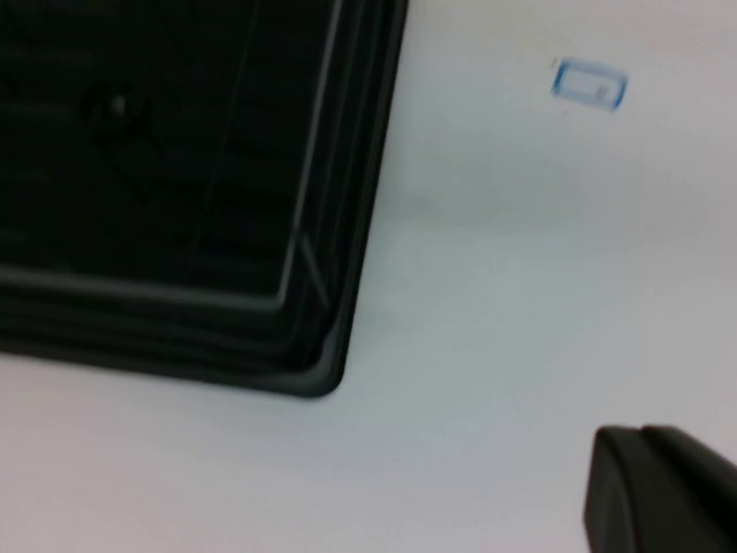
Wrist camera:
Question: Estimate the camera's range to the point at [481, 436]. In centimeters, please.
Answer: Roughly 36.0 cm.

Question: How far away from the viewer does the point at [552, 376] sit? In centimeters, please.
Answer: Somewhere near 36.8 cm.

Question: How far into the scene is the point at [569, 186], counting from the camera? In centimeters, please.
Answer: Maybe 40.6 cm.

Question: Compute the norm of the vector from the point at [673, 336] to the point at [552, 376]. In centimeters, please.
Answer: 6.8 cm or so.

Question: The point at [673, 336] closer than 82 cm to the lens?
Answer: Yes.

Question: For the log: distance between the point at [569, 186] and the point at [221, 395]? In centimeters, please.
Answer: 22.9 cm

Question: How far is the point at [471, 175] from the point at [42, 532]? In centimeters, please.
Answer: It's about 29.9 cm.

